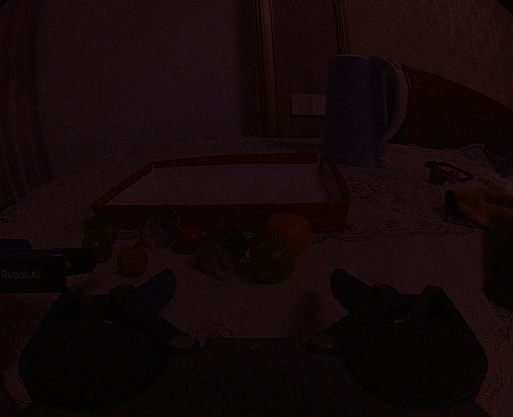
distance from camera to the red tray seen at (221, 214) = 0.240 m
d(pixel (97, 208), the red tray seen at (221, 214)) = 0.171 m
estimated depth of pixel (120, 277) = 0.191 m
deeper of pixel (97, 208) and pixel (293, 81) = pixel (293, 81)
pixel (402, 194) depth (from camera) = 0.312 m
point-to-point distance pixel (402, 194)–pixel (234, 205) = 0.257 m
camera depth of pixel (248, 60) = 0.897 m
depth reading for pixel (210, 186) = 0.370 m
